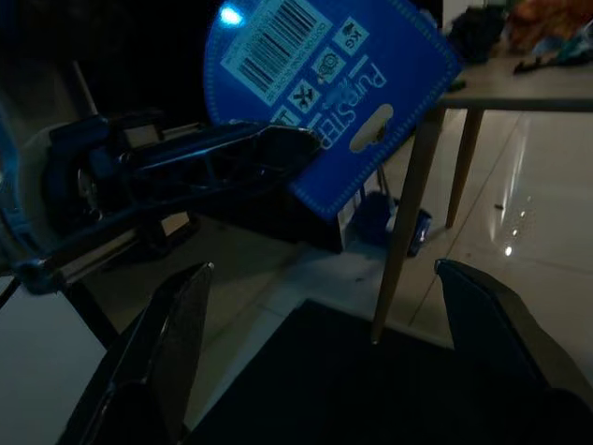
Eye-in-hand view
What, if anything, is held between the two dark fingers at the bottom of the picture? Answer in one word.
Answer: Nothing
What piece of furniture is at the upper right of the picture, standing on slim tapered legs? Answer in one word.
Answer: Table
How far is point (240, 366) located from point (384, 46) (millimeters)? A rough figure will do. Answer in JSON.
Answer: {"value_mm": 941}
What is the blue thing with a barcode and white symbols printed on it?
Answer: It is a printed product tag or piece of packaging with a hole for hanging.
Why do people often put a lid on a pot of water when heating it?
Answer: So it boils faster
